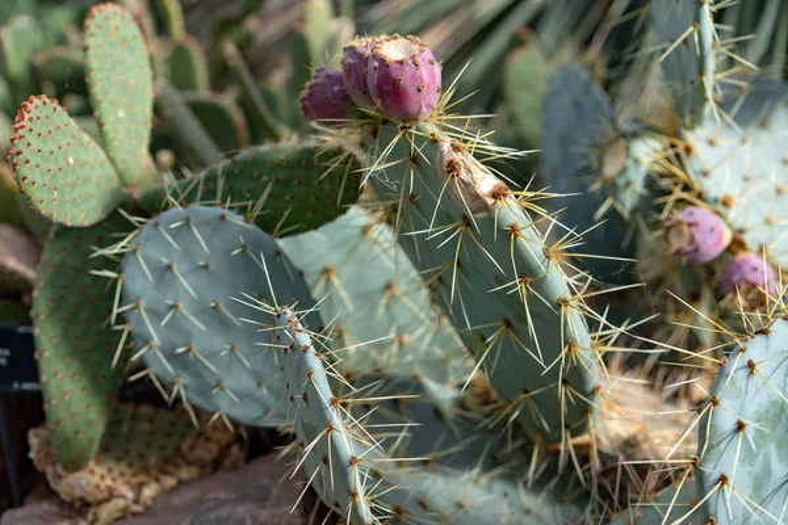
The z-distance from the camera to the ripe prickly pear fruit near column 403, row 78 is 75.3cm.
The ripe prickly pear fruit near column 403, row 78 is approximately 4.2cm in width.
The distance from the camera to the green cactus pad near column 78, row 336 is 97.5cm.
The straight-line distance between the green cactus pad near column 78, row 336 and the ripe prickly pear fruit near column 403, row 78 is 36.4cm.
